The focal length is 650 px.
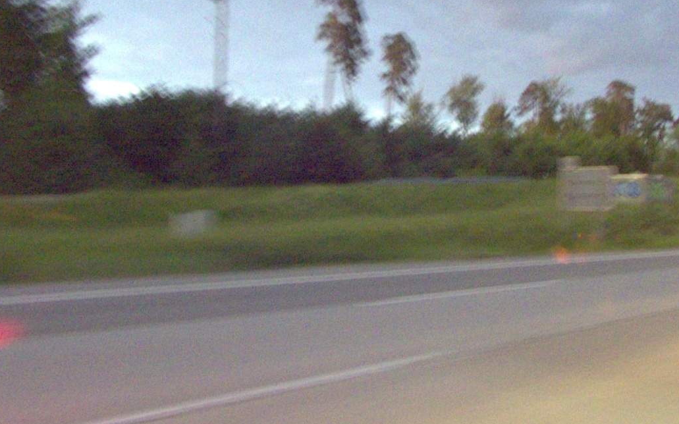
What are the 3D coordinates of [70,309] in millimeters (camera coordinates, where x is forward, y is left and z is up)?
(10573, 4406, -1544)

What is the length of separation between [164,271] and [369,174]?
4773 centimetres

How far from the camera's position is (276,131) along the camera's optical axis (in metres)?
56.8

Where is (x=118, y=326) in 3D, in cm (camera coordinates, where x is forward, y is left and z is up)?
(911, 311, -155)

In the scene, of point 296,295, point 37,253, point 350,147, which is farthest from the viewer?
point 350,147

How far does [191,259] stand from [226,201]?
2124 cm

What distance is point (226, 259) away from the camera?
20.6m

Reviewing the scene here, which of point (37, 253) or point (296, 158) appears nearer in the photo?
point (37, 253)

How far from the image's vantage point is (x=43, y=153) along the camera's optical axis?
1724 inches

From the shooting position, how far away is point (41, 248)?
17824 millimetres

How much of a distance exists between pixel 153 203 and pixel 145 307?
27218mm

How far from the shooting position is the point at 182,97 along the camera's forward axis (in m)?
60.6

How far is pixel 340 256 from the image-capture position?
945 inches

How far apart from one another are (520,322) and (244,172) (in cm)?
5026

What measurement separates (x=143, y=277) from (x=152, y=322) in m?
7.64

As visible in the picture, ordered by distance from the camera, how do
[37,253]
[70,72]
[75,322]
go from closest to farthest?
[75,322] → [37,253] → [70,72]

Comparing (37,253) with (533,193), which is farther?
(533,193)

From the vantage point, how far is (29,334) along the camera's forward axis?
8.40m

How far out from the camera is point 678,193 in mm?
65404

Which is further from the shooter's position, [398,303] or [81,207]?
[81,207]

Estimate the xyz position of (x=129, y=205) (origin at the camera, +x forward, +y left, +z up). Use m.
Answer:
(35.82, 11.64, 0.34)

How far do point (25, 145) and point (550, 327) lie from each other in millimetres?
40352

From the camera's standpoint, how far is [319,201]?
146ft
